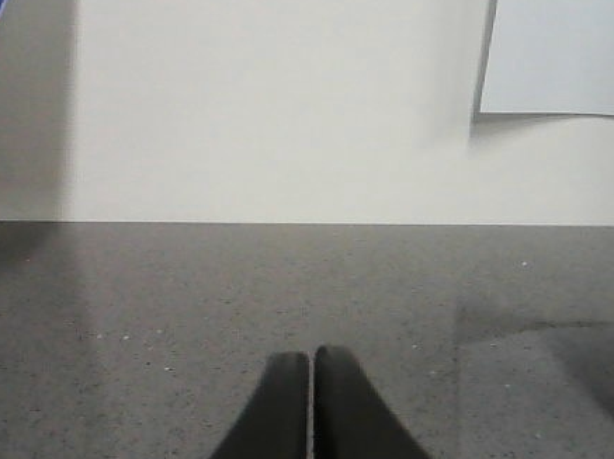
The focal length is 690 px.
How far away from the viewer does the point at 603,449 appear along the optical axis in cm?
34.6

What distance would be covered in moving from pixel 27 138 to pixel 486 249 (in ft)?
1.482

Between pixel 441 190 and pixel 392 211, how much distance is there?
0.054 m

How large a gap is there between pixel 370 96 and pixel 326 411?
23.91 inches

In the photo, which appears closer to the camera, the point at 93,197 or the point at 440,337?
the point at 440,337

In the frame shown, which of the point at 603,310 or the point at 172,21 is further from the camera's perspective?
the point at 172,21

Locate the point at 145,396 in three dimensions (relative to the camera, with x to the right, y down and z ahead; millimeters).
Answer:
(-87, 91, 380)

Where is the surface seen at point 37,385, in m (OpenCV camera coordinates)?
(-0.150, 0.087, 0.390)

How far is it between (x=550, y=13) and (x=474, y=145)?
14.0cm

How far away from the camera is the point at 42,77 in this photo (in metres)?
0.660

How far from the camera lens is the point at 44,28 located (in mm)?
647

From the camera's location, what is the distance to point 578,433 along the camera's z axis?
359 millimetres

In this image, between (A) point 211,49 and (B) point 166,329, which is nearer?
(B) point 166,329

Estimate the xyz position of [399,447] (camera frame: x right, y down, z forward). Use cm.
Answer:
(1.1, 2.6, 8.5)

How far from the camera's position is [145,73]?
0.663 m

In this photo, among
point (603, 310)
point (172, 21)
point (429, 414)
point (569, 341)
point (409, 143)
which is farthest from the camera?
point (409, 143)

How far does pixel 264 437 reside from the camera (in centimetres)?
8.7

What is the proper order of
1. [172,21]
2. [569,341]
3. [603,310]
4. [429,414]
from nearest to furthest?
[429,414] < [569,341] < [603,310] < [172,21]

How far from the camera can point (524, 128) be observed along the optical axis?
693 mm

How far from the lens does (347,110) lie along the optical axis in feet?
2.236

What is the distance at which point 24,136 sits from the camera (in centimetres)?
67.6

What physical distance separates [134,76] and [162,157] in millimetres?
82

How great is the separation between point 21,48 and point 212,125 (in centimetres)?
18.9
